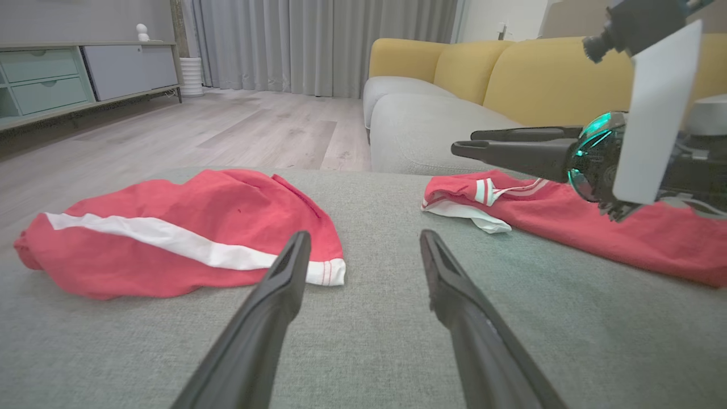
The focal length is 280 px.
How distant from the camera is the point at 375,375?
0.17 metres

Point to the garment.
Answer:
[568, 216]

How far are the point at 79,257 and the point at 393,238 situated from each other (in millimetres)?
247

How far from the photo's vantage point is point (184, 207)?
0.713ft

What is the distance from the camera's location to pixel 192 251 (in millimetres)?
206

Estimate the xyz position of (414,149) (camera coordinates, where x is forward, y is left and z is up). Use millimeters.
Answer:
(683, -124, 165)

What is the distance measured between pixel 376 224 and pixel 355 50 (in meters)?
3.52

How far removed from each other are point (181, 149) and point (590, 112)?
1.80 metres

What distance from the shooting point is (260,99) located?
291.0 centimetres

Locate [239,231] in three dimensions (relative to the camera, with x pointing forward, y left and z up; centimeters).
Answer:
(23.4, 10.5, -1.2)

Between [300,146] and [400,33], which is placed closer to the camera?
[300,146]

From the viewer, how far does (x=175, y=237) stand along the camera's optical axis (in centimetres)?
20.4

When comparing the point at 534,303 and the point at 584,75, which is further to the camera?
the point at 584,75

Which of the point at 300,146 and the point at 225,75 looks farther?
the point at 225,75

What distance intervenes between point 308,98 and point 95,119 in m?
1.93

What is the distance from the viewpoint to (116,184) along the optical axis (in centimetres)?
110.0

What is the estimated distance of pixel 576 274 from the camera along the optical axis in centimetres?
24.7

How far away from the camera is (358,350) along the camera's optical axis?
0.584 feet
